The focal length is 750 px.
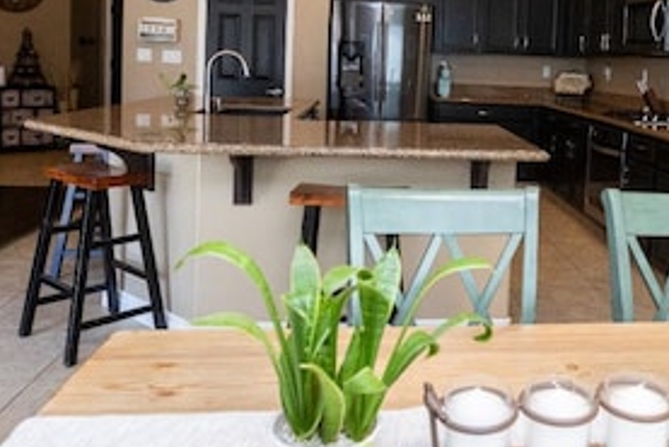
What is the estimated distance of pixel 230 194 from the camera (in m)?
3.22

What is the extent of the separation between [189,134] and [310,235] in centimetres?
62

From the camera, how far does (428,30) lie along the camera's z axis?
594 centimetres

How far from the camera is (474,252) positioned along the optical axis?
3.25 meters

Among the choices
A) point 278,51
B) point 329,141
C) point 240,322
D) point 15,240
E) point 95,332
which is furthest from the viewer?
point 278,51

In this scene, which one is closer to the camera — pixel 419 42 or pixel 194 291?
pixel 194 291

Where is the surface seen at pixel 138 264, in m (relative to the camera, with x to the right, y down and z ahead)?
(-0.87, 0.16, 3.75)

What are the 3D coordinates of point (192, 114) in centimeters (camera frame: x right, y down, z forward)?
(-68, -55, 382)

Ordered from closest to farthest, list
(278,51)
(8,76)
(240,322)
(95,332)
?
(240,322) < (95,332) < (278,51) < (8,76)

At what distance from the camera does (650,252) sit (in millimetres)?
4244

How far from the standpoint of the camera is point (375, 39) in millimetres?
5962

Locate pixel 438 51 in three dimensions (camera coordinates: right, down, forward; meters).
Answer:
(0.91, -1.51, 6.39)

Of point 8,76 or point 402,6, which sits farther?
point 8,76

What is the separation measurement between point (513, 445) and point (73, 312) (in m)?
2.50

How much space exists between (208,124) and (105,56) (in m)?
6.98

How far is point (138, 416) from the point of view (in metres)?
1.15

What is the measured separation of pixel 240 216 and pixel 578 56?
171 inches

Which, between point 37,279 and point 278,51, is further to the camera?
point 278,51

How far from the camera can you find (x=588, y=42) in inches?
235

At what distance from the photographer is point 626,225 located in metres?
1.57

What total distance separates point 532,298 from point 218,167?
1.89m

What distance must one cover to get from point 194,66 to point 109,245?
2.94m

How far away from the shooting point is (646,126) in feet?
13.7
